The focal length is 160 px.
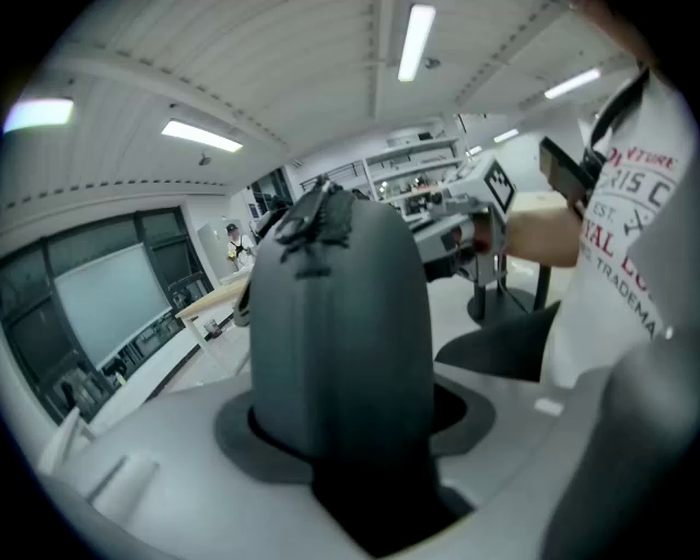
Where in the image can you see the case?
[338,329]

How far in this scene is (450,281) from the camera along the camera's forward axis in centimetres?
162.1
